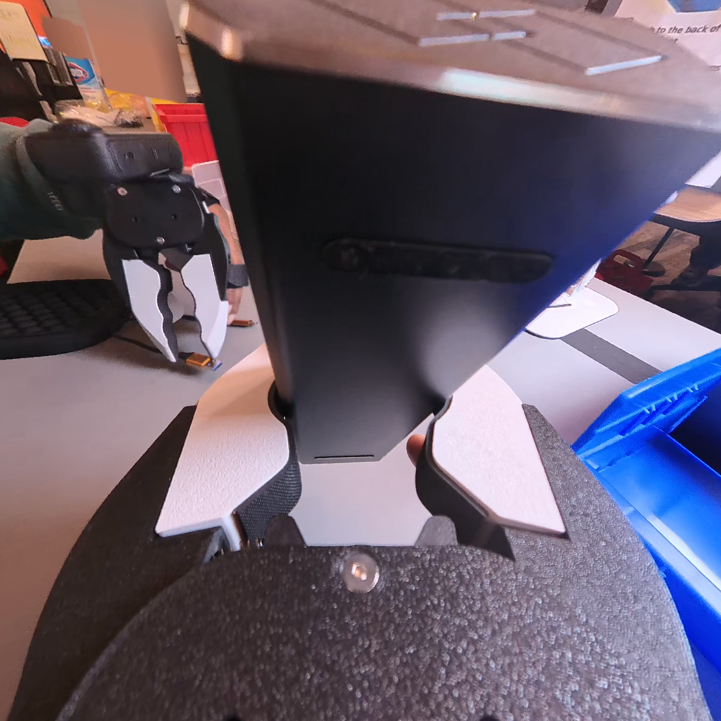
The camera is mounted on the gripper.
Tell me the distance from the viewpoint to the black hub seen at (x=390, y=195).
The estimated depth of the black hub seen at (x=390, y=195) from the camera is 3.8 cm.
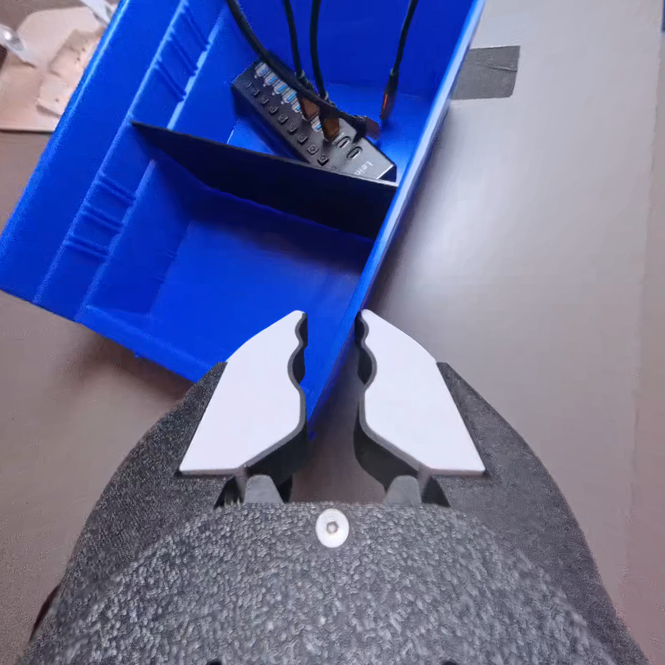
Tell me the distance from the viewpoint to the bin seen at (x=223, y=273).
The estimated depth of the bin seen at (x=223, y=273) from the camera is 24.6 cm.
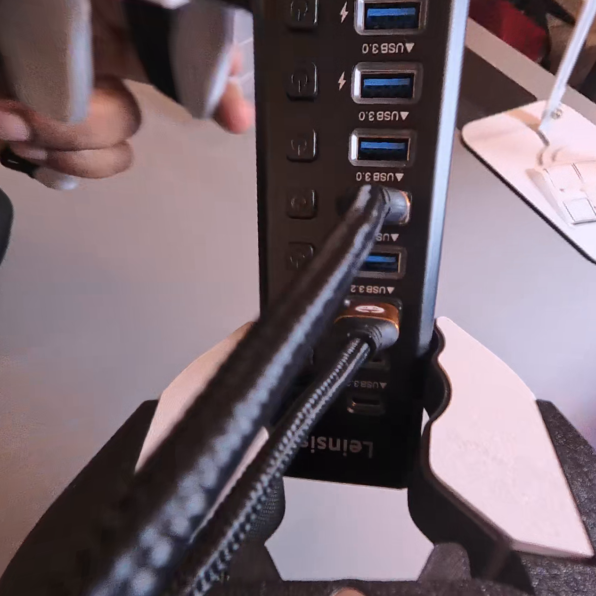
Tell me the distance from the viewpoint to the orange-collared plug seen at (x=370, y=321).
The estimated depth of the orange-collared plug seen at (x=370, y=321) from the camera is 10.0 cm.
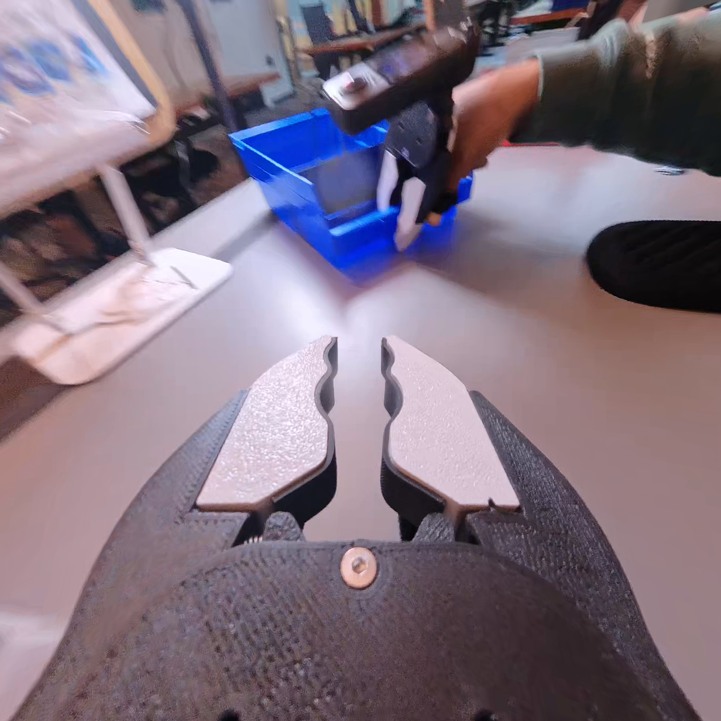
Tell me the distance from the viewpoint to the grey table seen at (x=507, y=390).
The estimated depth of the grey table seen at (x=507, y=390) from the camera is 23.5 cm.
